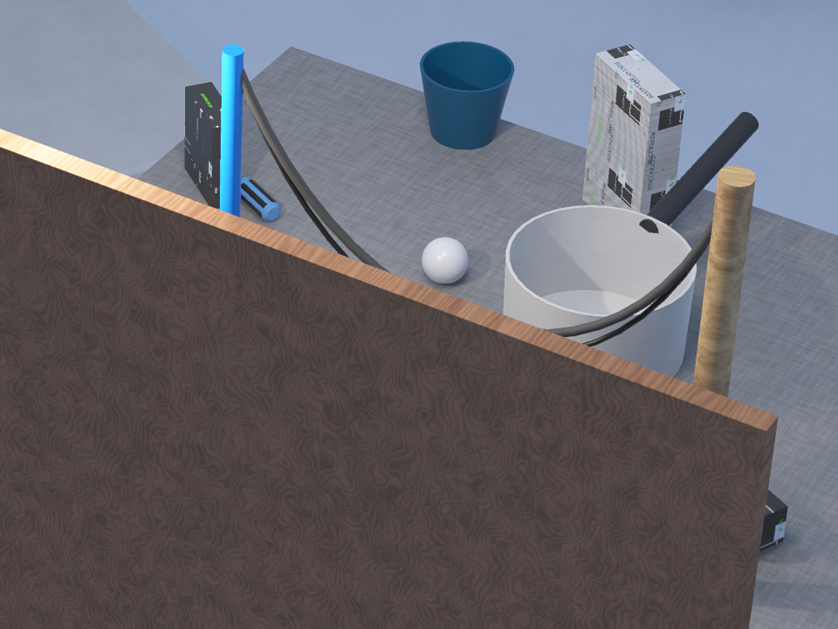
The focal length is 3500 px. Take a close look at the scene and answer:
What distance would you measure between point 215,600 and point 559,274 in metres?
0.554

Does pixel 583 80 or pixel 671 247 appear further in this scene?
pixel 583 80

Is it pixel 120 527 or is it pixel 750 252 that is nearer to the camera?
pixel 120 527

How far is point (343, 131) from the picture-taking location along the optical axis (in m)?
3.426

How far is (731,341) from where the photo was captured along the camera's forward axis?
2.735m

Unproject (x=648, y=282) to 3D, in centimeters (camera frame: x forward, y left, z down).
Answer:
(319.9, -20.9, -2.9)

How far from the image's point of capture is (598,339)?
277.1cm

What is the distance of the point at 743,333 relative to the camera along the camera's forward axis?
3190 millimetres

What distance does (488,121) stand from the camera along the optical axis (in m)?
3.392

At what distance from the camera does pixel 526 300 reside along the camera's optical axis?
3.070 meters

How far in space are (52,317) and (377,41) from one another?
97.77 inches

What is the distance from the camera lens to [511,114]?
16.554 feet

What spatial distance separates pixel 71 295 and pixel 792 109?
2.519 metres

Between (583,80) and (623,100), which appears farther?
(583,80)

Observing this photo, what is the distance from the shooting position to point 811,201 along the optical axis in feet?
16.085

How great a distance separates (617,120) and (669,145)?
56 millimetres

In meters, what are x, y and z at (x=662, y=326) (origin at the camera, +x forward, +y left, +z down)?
(3.071, -0.214, 0.010)

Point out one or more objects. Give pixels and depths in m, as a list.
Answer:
- box (632, 132): 3.232 m
- cup (465, 92): 3.354 m
